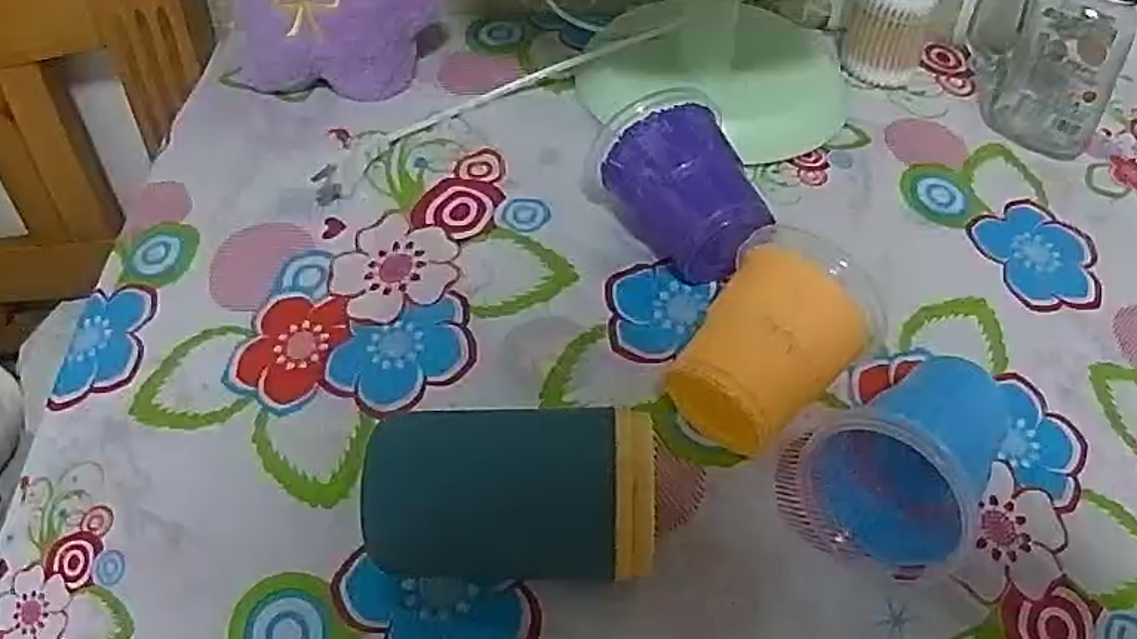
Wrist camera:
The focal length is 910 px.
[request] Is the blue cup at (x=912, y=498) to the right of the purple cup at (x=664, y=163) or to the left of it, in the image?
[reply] right
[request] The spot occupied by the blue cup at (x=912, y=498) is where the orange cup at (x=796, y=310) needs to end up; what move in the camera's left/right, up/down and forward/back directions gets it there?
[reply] 1.9 inches to the right, 3.1 inches down, 0.3 inches back
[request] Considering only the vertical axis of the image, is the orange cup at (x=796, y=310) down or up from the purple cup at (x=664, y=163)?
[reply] down
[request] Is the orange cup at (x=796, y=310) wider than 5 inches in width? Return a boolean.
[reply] false
